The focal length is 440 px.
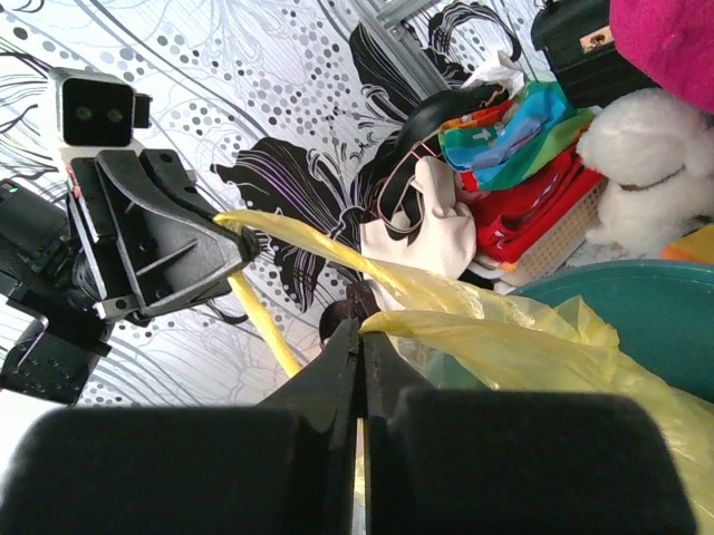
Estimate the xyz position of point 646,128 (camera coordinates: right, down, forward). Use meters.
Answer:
(0.310, -0.156, 0.462)

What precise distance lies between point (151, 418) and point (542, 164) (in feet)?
2.28

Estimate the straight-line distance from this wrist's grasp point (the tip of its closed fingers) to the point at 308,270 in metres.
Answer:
0.74

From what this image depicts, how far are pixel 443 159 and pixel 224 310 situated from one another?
483 millimetres

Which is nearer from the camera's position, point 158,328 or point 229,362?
point 158,328

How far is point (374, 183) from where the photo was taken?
89.8 cm

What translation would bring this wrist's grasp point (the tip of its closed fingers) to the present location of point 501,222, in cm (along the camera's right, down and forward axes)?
(20.3, -9.1, 46.6)

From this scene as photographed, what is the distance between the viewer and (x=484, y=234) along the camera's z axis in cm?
64.1

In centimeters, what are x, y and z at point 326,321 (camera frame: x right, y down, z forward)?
(-6.6, 9.8, 88.9)

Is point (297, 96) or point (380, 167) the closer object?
point (297, 96)

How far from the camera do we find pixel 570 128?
0.65 meters

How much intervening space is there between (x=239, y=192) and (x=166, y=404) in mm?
422

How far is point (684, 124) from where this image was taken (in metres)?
0.45

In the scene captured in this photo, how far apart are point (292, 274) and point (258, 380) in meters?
0.23

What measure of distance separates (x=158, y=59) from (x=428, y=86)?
1.633 ft

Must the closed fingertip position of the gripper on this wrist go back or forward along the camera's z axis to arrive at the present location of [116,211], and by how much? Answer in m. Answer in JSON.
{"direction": "forward", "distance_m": 0.077}

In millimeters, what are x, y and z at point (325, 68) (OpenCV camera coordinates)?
(-62, -382, 802)

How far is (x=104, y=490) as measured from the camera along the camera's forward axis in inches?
1.19

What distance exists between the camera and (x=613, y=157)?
500 millimetres

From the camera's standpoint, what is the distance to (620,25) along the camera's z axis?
0.35 meters

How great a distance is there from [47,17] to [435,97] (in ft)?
1.94

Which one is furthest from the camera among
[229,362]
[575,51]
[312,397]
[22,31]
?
[229,362]

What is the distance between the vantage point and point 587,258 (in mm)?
653

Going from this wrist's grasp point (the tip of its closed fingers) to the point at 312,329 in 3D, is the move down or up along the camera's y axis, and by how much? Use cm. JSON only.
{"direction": "down", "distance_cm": 9.8}

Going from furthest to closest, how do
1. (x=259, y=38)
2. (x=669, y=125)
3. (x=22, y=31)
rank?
(x=259, y=38) → (x=22, y=31) → (x=669, y=125)

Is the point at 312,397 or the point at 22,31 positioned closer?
the point at 312,397

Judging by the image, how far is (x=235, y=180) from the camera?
0.78 metres
